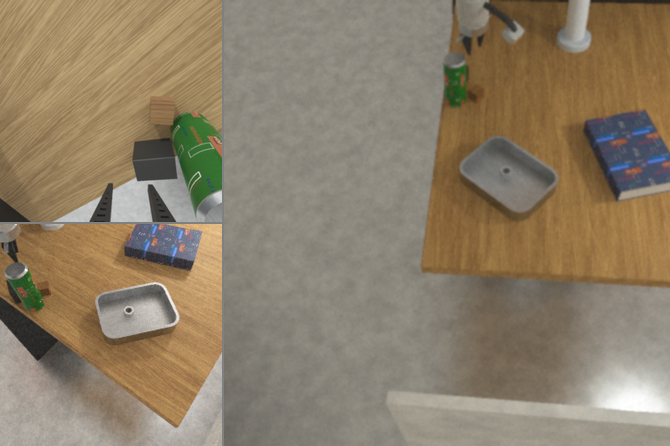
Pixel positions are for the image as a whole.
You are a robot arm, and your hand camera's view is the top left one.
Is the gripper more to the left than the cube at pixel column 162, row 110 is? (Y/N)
Y
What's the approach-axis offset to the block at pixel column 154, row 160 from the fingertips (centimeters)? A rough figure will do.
6
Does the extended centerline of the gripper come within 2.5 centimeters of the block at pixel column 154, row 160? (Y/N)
N
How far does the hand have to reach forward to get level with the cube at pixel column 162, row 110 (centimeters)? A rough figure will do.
7
